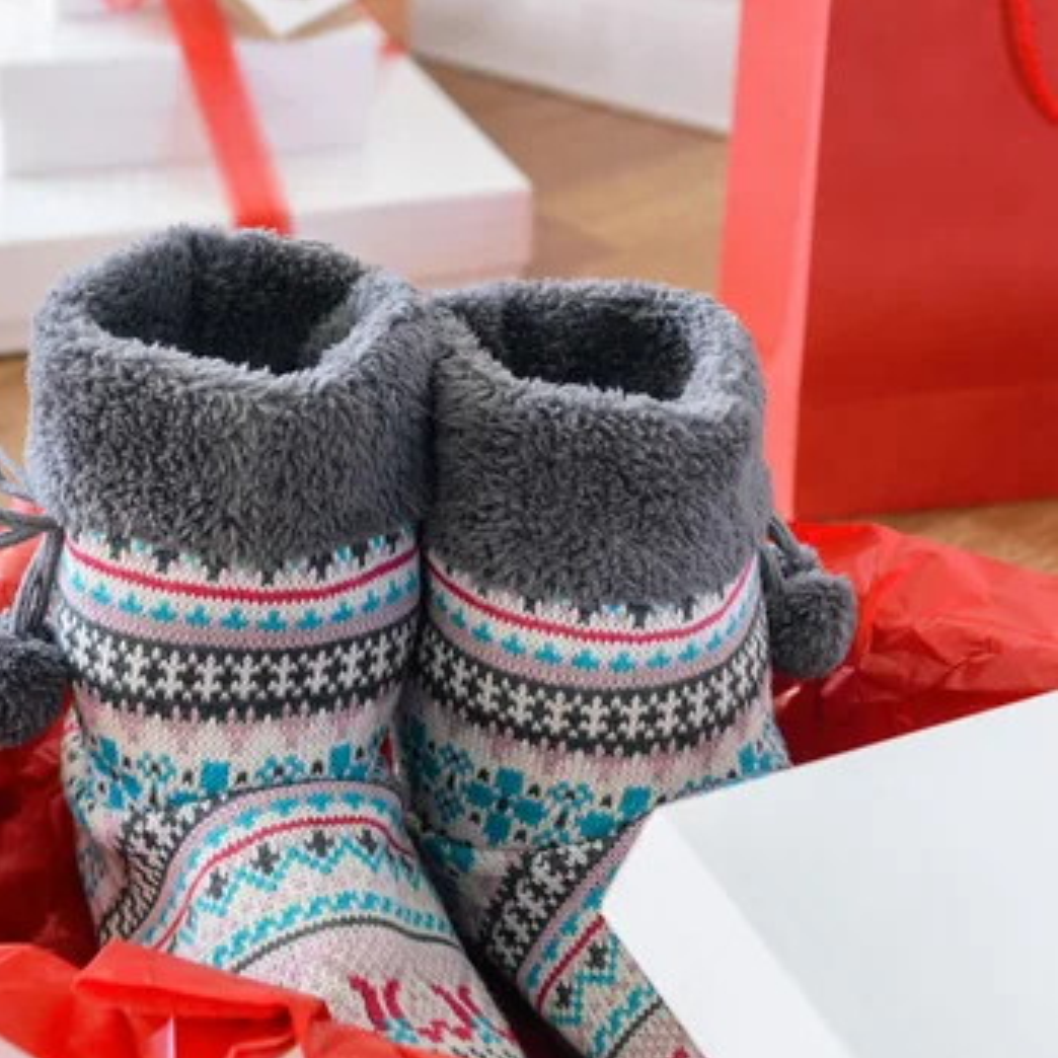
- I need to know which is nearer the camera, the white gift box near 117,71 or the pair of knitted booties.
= pair of knitted booties
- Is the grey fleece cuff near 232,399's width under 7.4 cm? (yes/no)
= no
